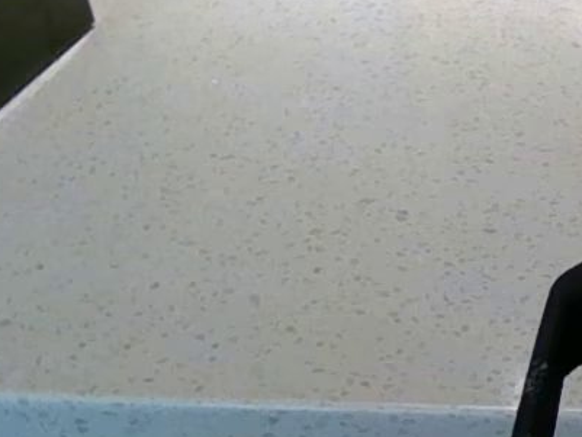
If I'm looking through this camera, how far away is point <572, 225>?
A) 39.2 centimetres
B) 80.3 centimetres
C) 164.5 centimetres
D) 19.2 centimetres
Answer: A)
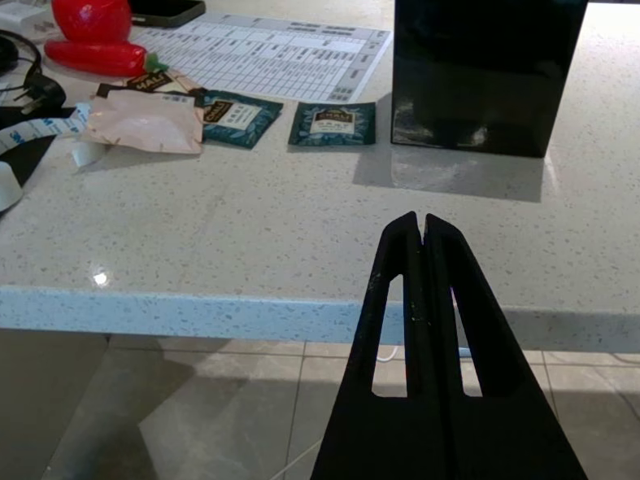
If I'm looking through this camera, how far away is point <228, 142>?
A) 77.3 centimetres
B) 46.7 centimetres
Answer: B)
